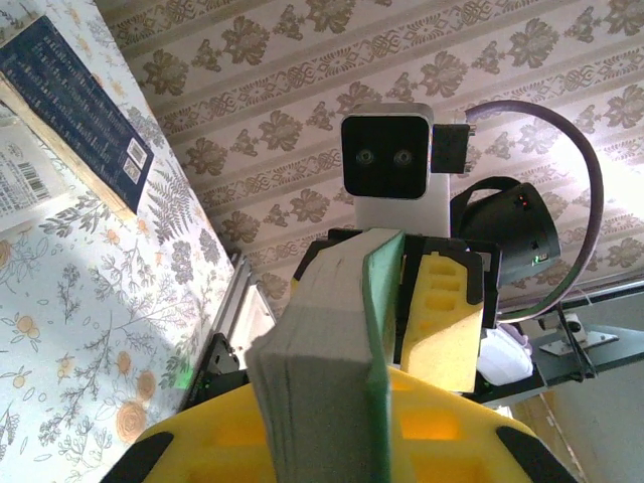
By my estimate, pixel 620,336 is 72.5 cm from the camera.
Comparing how far pixel 281,280 and pixel 541,74 are from the camera, the farther is pixel 281,280.
The estimated distance from pixel 620,336 to pixel 19,172 is 93.1 cm.
The distance separating pixel 541,74 and pixel 31,294 is roughly 70.8 cm.
Of pixel 19,172 and pixel 143,168, the camera is farther from pixel 143,168.
Of pixel 31,294 and pixel 452,362, the one in front from the camera's view is pixel 452,362.
The distance of pixel 452,362 from pixel 143,168 is about 47.1 cm.
